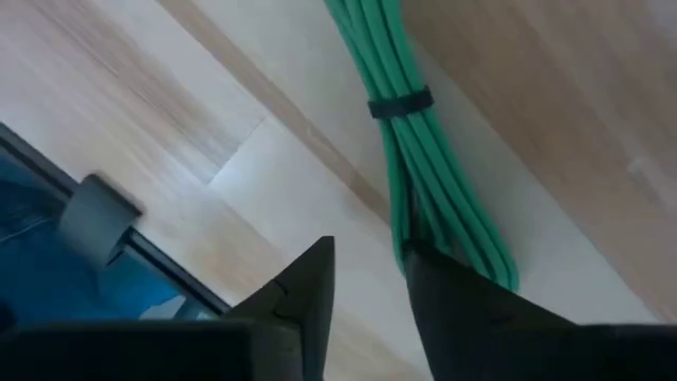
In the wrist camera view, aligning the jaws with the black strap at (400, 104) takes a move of 0.00 m right and 0.05 m up.
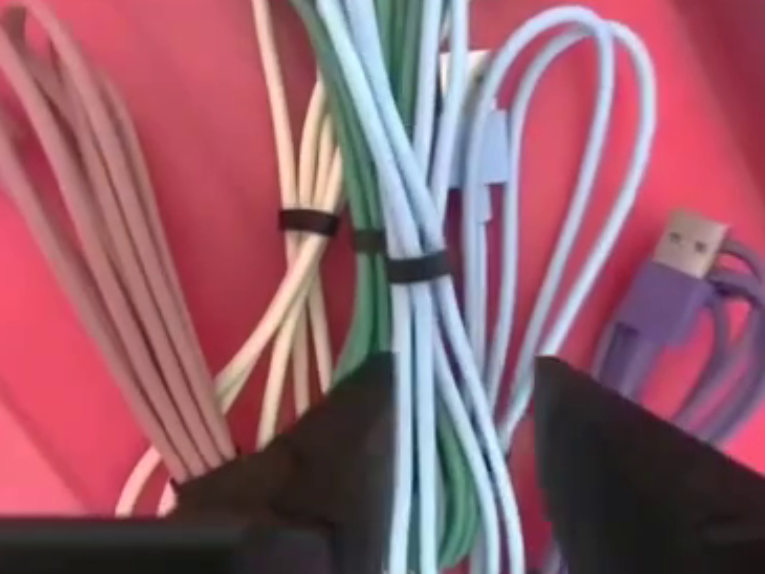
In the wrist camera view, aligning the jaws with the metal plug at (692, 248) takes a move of 0.05 m right and 0.01 m up.
